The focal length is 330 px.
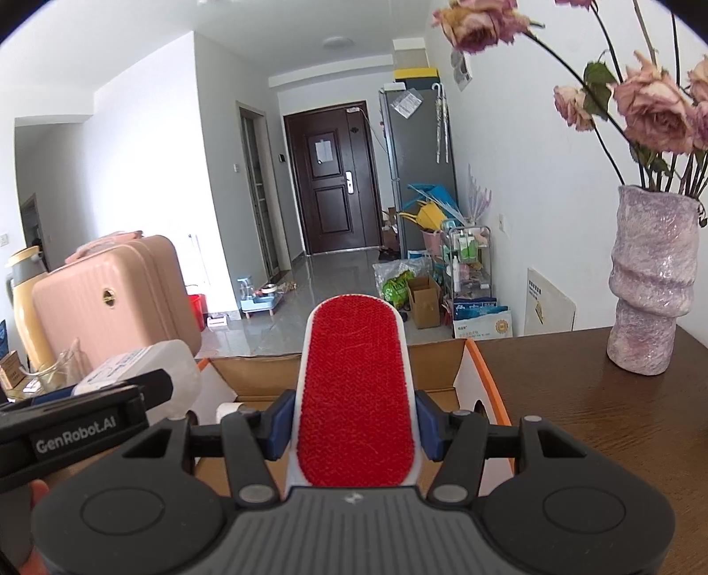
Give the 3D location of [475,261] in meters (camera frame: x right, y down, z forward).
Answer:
(0.671, -0.329, 1.736)

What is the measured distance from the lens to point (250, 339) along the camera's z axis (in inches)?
97.32

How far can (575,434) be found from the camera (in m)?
0.274

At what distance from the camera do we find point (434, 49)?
2.119 meters

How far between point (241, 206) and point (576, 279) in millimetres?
2941

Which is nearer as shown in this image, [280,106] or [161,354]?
[161,354]

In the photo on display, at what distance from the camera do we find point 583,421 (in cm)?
28.6

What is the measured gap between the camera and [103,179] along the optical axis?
234.8 centimetres

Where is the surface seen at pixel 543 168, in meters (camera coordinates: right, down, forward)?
(0.681, -0.549, 0.957)

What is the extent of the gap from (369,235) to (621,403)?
14.805ft

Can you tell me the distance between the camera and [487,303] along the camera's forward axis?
1.803 metres

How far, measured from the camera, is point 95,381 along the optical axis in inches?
6.02

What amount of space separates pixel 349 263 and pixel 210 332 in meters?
1.981

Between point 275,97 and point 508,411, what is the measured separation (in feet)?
16.110

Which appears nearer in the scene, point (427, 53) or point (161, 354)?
point (161, 354)

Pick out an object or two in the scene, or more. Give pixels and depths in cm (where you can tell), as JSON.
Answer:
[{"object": "open cardboard box", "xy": [482, 376], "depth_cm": 28.8}, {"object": "swab box", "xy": [142, 367]}]

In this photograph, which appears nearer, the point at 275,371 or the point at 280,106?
the point at 275,371

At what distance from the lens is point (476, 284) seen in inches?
73.60
